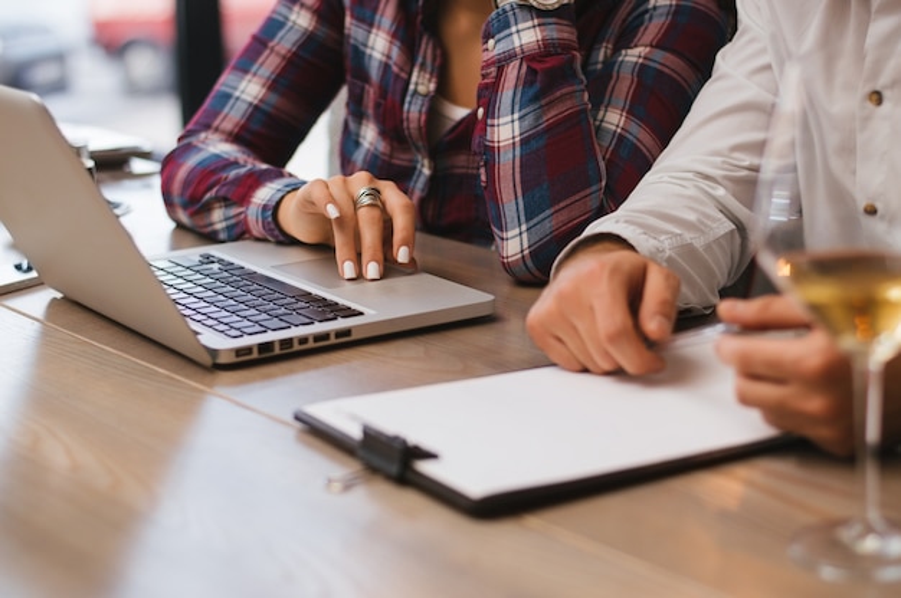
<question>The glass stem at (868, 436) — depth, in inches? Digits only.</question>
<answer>42.2</answer>
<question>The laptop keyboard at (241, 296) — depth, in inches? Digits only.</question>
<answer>61.0</answer>
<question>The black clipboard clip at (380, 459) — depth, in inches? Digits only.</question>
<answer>46.2</answer>
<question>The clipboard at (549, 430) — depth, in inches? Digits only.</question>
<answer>47.6</answer>
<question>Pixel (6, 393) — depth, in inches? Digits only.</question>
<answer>53.4</answer>
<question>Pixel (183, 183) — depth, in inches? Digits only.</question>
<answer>75.3</answer>
